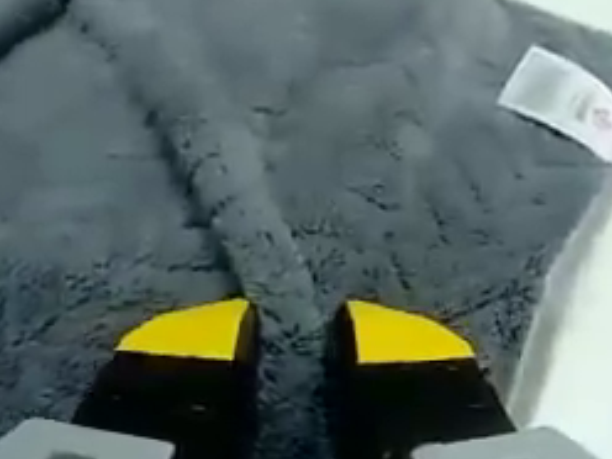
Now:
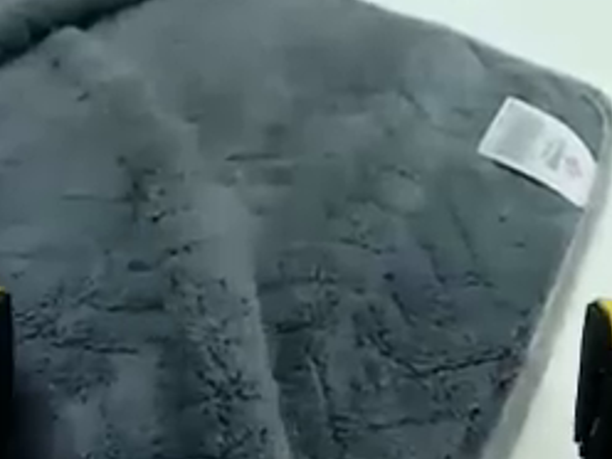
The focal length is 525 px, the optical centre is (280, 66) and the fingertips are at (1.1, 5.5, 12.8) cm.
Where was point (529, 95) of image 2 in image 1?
[556, 46]
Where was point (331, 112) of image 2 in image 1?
[355, 65]
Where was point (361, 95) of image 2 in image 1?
[384, 48]
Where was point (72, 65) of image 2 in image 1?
[101, 28]
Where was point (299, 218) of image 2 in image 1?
[331, 169]
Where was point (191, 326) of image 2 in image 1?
[246, 282]
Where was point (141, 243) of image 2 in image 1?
[183, 199]
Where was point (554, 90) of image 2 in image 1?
[583, 42]
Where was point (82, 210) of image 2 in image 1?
[118, 171]
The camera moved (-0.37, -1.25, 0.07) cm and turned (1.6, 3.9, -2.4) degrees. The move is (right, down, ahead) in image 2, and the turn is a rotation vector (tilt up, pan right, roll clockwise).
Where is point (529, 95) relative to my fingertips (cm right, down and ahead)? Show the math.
In image 1: (556, 46)
Lens distortion: too large to triangulate
Estimated depth ≈ 23.2 cm
Right of the camera ≈ 12.0 cm
Down from the camera ≈ 1.4 cm
From the fingertips = (right, down, depth) - fingertips = (12.0, 1.4, 23.2) - (1.1, 5.5, 12.8) = (10.9, -4.1, 10.4) cm
Between the fingers? no
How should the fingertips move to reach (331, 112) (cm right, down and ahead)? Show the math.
In image 1: (355, 65)
Lens distortion: small
With the camera's turn undone = (355, 65) rotated by (-1.6, -3.9, 2.4) degrees = (319, 82)
Disparity in y = 82 - 112 = -30 px
Pixels from centre = 82 - 66 = 16 px
Depth = (focal length * move down - pixels from centre * move ahead) / disparity = (525 * (-1.25) - 16 * 0.07) / (-30) = (-656.25 - 1.12) / (-30) = -657.37 / (-30) = 21.9 cm
Right of the camera = (x - centre x) * depth / focal length = (331 - 280) * 21.9 / 525 = 2.1 cm
Down from the camera = (y - centre y) * depth / focal length = (112 - 66) * 21.9 / 525 = 1.9 cm
From the fingertips = (right, down, depth) - fingertips = (2.1, 1.9, 21.9) - (1.1, 5.5, 12.8) = (1.0, -3.6, 9.1) cm
Between the fingers? no
